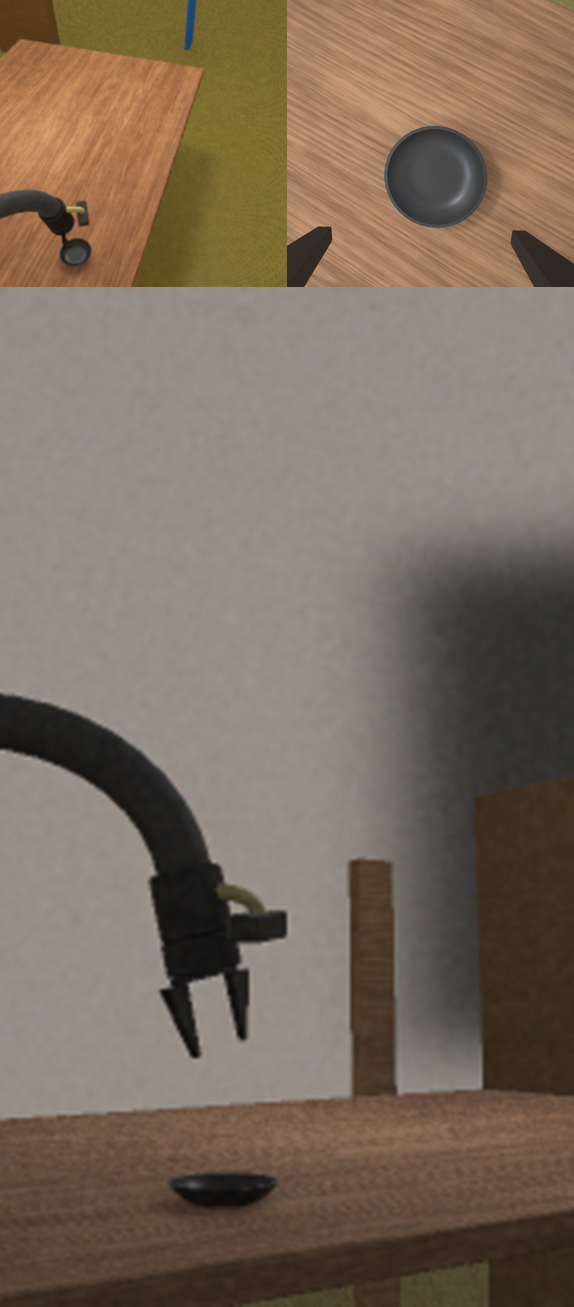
Operator: I'd like to know which is nearer the camera: the point at (x=293, y=229) or the point at (x=502, y=99).
Robot: the point at (x=502, y=99)
Operator: How far does the bowl at (x=436, y=176) lie from the point of view of this shot, in inches?
Robot: 8.6in
Operator: How far into the scene is the point at (x=356, y=107), counting from the camera, in inches?
Robot: 9.0in
Operator: Please report the distance between the lens and the point at (x=471, y=107). [inches]
Robot: 8.5in
Operator: Measure how far the bowl at (x=436, y=176) and the point at (x=502, y=99) are from each other. [inches]
Robot: 3.8in
